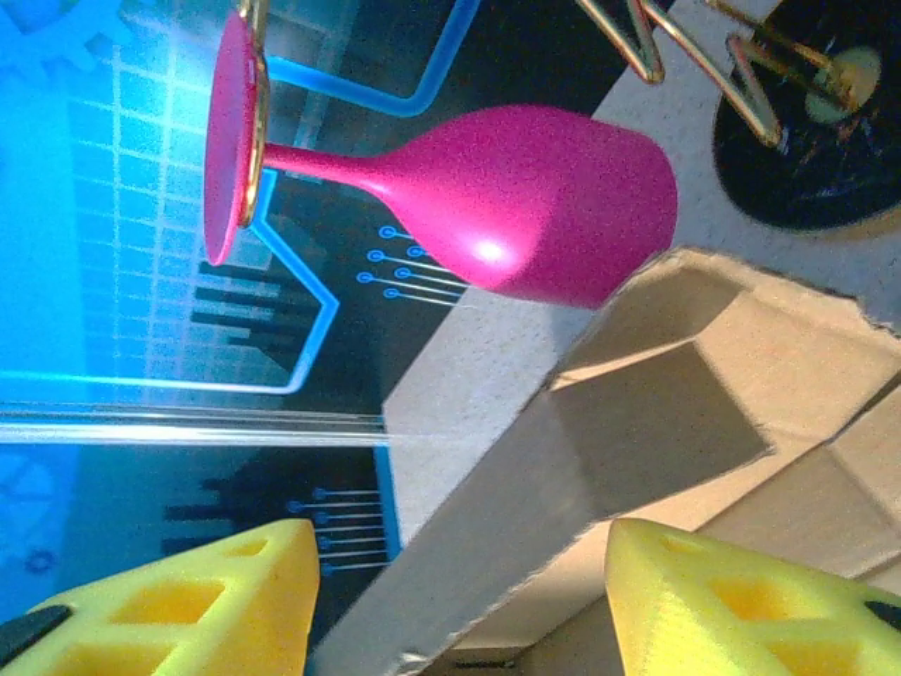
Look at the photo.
Operator: So is the paper box seen at column 727, row 397 left of the fingers, or right of them?
Robot: Confirmed: right.
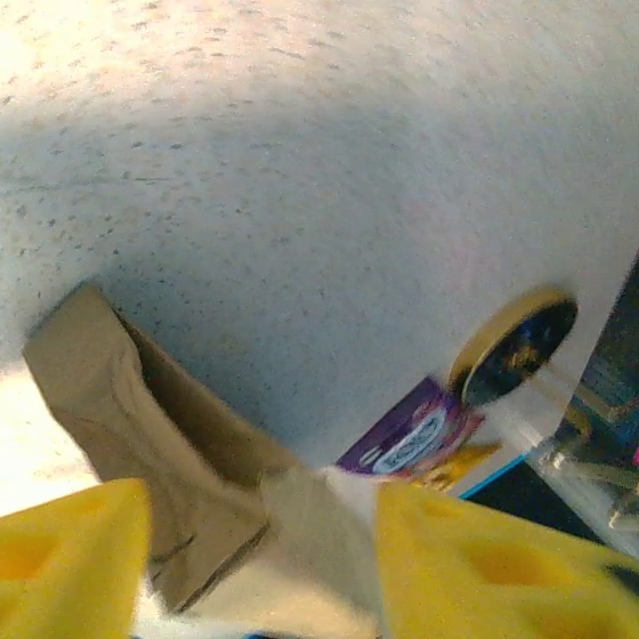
Operator: So is the cardboard seen at column 139, row 416 left of the fingers, or right of them?
Robot: Confirmed: left.
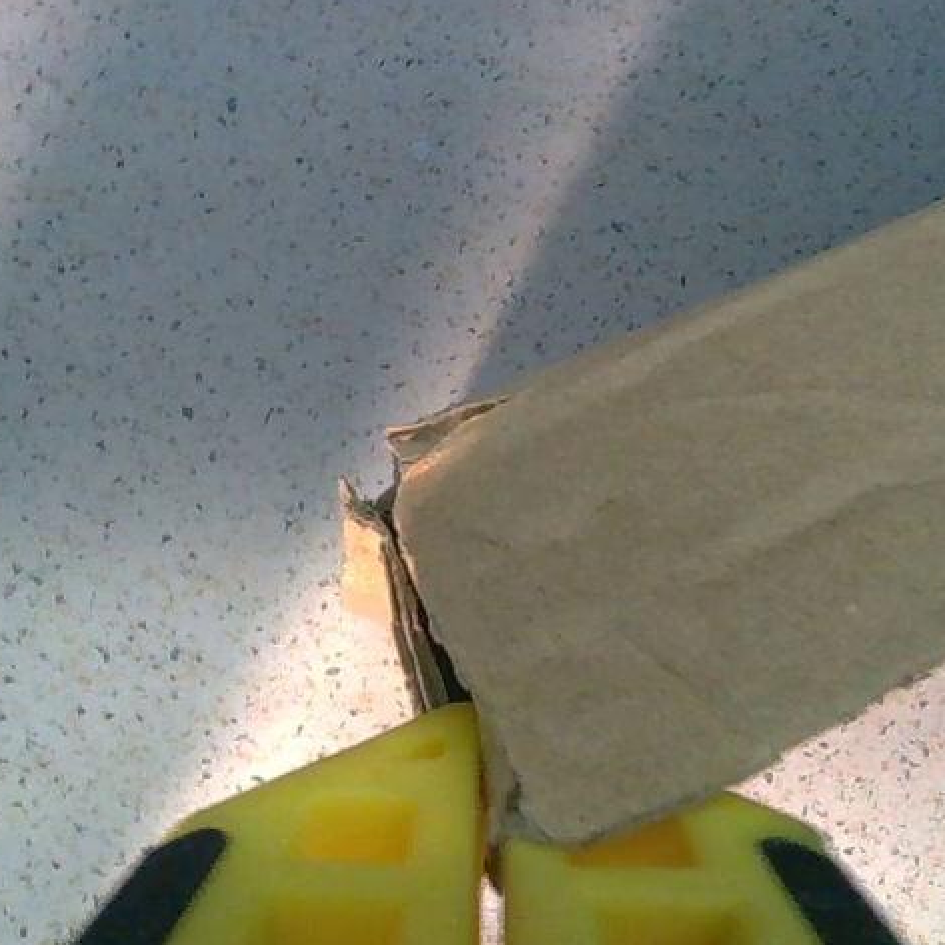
Operator: So is the cardboard seen at column 742, row 570 left of the fingers, or right of them?
Robot: Confirmed: right.
